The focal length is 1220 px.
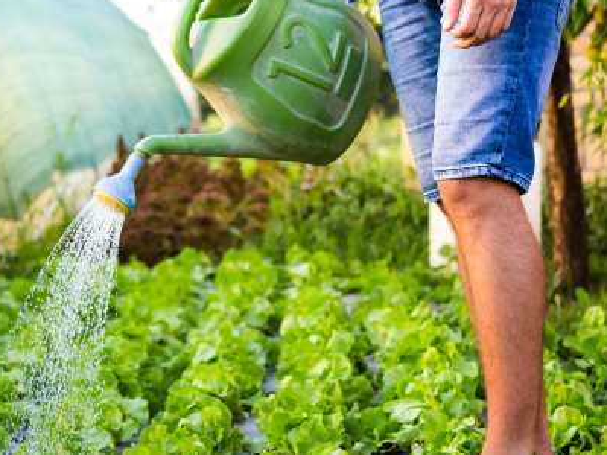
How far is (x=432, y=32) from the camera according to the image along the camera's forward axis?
6.74ft

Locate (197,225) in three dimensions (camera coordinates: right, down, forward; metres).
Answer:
(-0.50, -0.01, 5.78)

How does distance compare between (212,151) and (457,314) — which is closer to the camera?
(212,151)

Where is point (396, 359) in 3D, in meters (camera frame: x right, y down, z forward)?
(0.23, 0.33, 3.09)

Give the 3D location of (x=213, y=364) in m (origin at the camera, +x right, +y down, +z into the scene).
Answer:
(-0.22, 0.33, 2.98)

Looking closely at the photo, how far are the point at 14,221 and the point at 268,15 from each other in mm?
3708

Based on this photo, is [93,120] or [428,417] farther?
[93,120]

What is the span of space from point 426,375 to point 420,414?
0.16 m

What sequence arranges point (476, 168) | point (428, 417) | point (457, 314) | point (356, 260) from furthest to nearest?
point (356, 260)
point (457, 314)
point (428, 417)
point (476, 168)

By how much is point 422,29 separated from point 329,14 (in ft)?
0.63

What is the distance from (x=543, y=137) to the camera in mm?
4623

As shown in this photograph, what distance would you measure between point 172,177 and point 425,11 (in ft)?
13.3

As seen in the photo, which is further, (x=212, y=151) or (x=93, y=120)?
(x=93, y=120)

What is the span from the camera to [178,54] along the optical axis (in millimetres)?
2073

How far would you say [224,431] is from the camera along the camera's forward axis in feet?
8.36

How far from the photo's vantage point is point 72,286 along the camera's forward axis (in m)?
2.21

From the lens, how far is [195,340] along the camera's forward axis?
345 cm

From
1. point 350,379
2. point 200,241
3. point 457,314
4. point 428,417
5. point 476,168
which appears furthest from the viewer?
point 200,241

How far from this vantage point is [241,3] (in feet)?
7.55

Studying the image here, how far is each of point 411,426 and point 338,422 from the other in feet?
0.59

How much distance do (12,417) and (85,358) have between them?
0.40 m

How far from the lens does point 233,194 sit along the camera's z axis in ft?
20.7

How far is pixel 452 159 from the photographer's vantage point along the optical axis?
1913 mm
